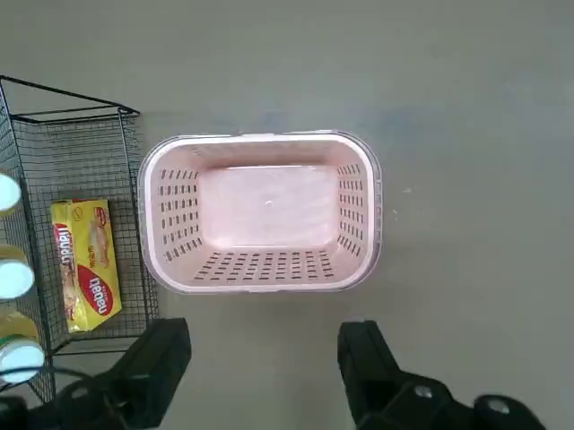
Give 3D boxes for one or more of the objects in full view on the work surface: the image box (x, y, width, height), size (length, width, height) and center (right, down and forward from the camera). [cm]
- pink plastic basket: [138, 132, 244, 161], [29.0, 19.5, 17.3], [-3.0, -0.7, 51.1] cm

